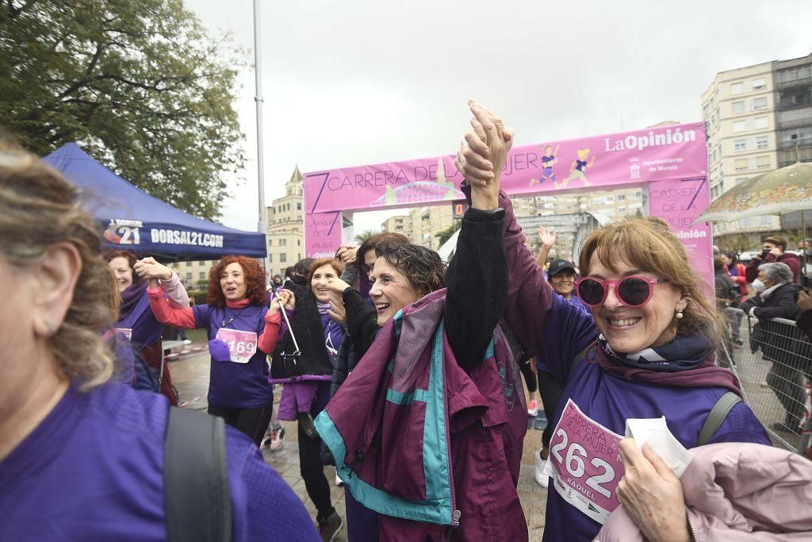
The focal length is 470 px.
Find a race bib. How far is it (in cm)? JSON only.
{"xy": [584, 464], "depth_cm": 75.6}
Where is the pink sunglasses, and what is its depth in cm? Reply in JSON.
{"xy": [622, 290], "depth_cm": 76.5}
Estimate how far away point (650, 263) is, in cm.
76.2
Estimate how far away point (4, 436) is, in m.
0.432
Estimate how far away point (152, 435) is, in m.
0.462
